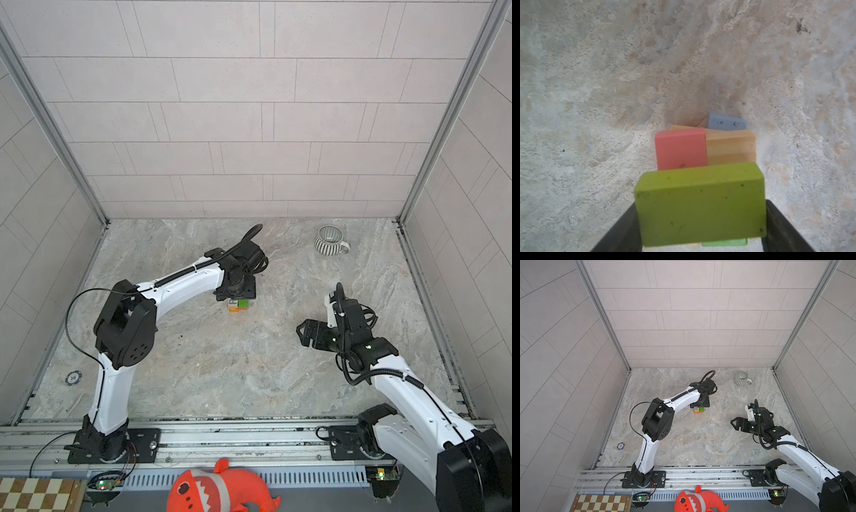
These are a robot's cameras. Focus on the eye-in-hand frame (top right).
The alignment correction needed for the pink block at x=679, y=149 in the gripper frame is one centimetre to the left and two centimetres up.
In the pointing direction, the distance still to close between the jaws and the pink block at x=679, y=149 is two centimetres.
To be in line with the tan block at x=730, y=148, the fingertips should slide two centimetres to the right.
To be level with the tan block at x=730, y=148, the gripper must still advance two centimetres.
